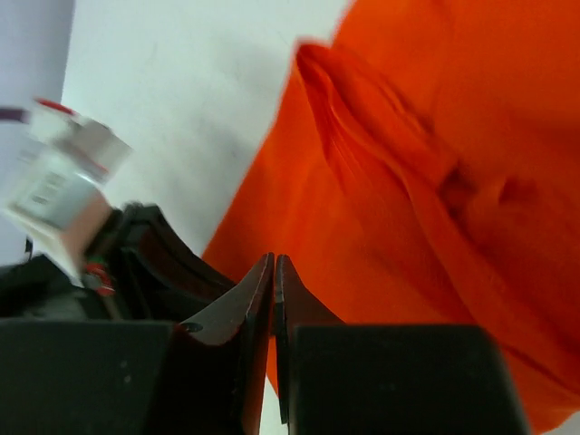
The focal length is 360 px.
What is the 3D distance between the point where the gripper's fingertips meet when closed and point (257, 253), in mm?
112

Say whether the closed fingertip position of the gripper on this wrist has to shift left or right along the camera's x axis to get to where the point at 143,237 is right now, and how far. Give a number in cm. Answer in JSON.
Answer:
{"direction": "left", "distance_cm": 7.3}

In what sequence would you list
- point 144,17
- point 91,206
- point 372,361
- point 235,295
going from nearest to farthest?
point 372,361 → point 235,295 → point 91,206 → point 144,17

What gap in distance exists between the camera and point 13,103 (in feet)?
1.851

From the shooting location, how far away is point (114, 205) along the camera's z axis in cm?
44.7

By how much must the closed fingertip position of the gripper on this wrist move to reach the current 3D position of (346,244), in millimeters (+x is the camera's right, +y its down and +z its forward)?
(40, -4, 62)

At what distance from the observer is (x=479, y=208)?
15.4 centimetres

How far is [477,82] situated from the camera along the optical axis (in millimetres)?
156

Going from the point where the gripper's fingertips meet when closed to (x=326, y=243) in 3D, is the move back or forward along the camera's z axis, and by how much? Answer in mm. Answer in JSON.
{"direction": "forward", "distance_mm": 71}

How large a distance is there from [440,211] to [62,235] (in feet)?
0.570

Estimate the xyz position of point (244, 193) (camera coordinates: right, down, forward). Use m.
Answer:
(-0.034, -0.021, 0.259)

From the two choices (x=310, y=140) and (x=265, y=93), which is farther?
(x=265, y=93)

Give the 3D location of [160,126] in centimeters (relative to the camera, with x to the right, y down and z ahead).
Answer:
(-13.2, -9.9, 36.1)

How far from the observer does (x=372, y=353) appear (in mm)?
31

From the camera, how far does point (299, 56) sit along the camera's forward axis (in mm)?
203

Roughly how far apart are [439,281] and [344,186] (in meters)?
0.069

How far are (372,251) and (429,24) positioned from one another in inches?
4.64

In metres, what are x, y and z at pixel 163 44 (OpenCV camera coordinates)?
(-0.126, -0.177, 0.350)

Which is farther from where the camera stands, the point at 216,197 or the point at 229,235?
the point at 216,197

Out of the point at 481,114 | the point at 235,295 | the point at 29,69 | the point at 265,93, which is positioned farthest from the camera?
the point at 29,69

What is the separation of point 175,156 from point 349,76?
20.7cm

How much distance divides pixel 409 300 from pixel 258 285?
0.114 metres

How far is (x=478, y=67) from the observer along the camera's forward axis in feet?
0.511

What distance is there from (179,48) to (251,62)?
0.349 ft

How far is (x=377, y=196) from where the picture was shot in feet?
0.596

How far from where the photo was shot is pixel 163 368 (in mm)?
31

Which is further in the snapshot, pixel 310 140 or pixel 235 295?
pixel 310 140
